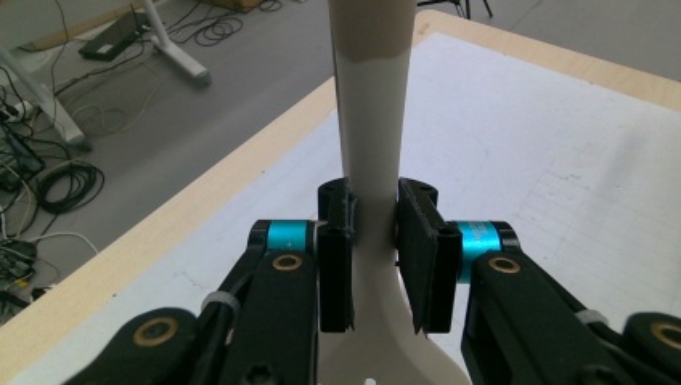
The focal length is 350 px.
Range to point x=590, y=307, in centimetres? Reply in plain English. About 31 cm.
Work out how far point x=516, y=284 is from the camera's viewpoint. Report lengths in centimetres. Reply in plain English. Roughly 6 cm from the viewpoint.
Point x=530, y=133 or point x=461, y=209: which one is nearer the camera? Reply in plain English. Point x=461, y=209 is in front.
